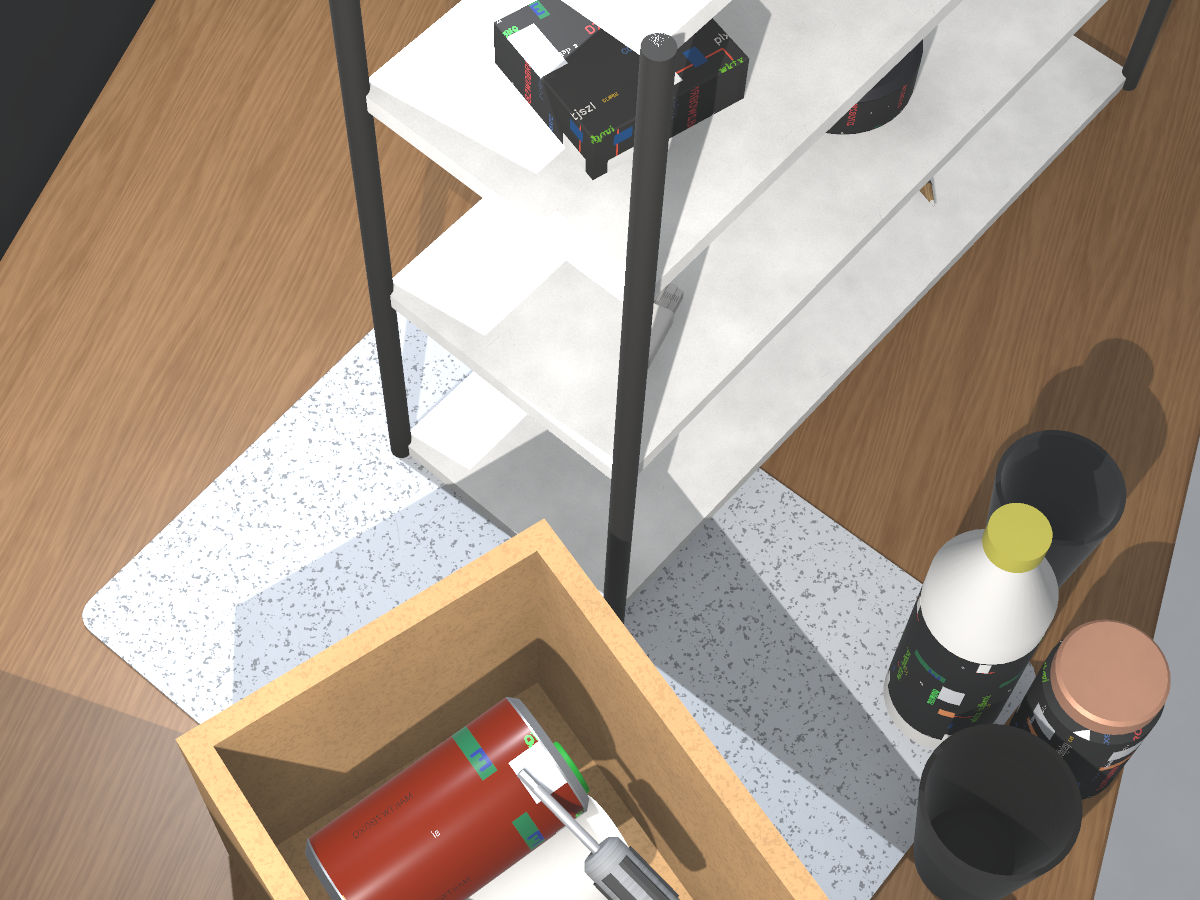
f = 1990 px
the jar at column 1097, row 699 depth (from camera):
39 inches
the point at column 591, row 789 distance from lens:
42 inches
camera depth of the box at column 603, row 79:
33 inches
